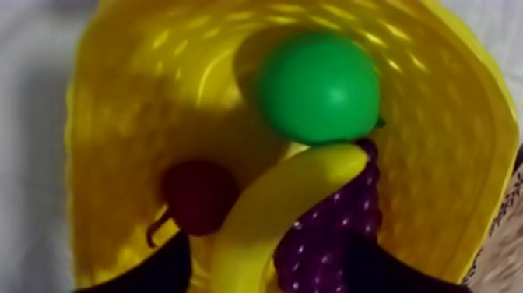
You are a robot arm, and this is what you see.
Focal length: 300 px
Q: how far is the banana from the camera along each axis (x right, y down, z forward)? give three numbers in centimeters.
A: [1.9, 1.6, 14.2]
